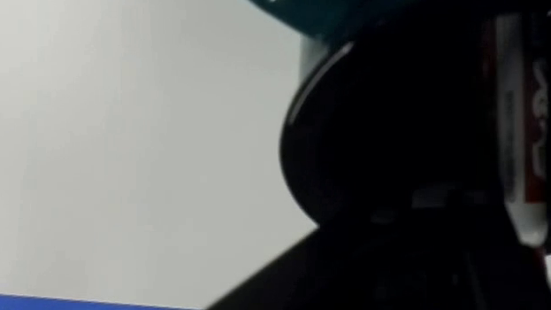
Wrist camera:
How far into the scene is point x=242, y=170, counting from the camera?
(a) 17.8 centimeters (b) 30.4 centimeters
(b) 30.4 centimeters

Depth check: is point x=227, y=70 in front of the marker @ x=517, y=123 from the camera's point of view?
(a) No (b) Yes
(a) No

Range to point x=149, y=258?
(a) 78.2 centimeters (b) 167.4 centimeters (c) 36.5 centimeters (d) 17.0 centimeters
(c) 36.5 centimeters

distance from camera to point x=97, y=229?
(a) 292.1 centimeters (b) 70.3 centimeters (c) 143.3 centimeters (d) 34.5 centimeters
(d) 34.5 centimeters

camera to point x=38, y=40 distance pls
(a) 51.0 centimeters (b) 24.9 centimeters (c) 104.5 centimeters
(b) 24.9 centimeters

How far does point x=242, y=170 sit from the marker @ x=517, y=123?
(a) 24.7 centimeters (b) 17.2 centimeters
(b) 17.2 centimeters

